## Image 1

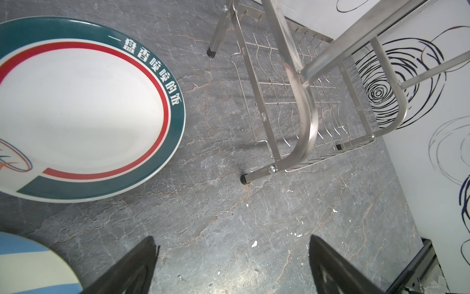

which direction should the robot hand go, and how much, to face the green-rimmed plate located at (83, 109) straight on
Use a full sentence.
Lining the jaws up with the green-rimmed plate located at (83, 109) requires a translation of 17.1 centimeters left and 4.1 centimeters up.
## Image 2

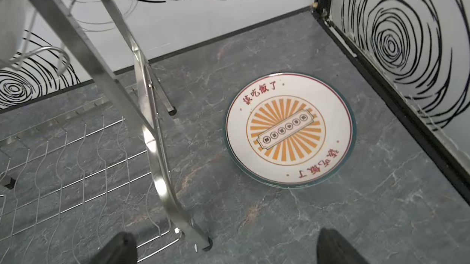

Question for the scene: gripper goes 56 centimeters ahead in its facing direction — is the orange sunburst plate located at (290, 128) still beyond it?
No.
